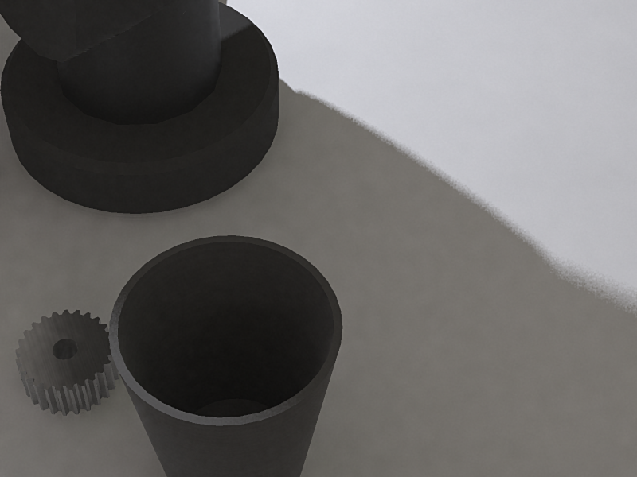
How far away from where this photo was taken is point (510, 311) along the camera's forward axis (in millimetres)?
520

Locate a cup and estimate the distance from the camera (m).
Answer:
(227, 355), 0.463 m

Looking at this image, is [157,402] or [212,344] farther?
[212,344]

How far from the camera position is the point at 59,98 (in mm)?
551

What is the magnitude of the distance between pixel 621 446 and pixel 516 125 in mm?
191

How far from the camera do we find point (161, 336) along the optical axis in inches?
17.11

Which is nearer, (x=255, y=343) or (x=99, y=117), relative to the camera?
(x=255, y=343)

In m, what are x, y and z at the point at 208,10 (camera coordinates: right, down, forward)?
(-0.050, -0.104, 0.519)

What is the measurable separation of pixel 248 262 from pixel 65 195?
0.512 feet

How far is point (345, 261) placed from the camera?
536 millimetres

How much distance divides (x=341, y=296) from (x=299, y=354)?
84 millimetres

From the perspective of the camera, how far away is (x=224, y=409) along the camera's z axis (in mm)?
478

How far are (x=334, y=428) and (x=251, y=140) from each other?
0.496 feet

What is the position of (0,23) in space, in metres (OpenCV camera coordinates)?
(-0.178, -0.121, 0.639)

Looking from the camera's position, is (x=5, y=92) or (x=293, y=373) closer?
(x=293, y=373)

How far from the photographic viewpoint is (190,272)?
0.426 m

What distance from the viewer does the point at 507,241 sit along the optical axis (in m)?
0.546

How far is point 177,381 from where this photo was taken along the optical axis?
17.97 inches
